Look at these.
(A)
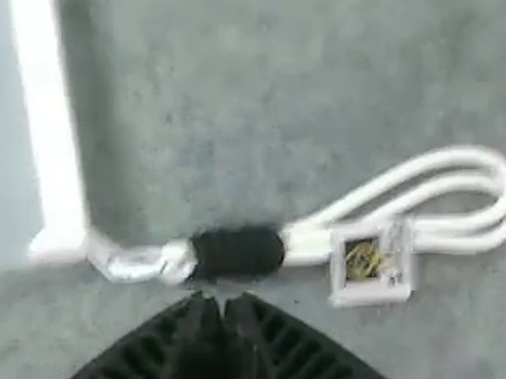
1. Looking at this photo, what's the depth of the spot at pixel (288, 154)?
The depth is 0.255 m.
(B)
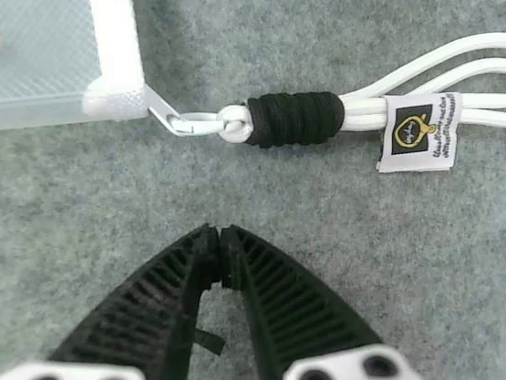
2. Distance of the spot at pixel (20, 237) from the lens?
Depth: 0.132 m.
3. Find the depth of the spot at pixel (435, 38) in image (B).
Its depth is about 0.159 m.
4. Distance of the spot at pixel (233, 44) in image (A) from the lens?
The camera is 0.260 m from the spot at pixel (233, 44) in image (A).
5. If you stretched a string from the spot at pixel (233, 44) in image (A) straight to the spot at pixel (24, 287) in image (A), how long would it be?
Roughly 0.108 m in a straight line.
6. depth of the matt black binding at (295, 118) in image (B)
That's 0.136 m.
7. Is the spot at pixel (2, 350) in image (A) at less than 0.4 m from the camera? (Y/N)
Y
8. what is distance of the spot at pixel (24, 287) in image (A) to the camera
It's 0.234 m away.
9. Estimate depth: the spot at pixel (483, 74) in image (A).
Approximately 0.270 m.
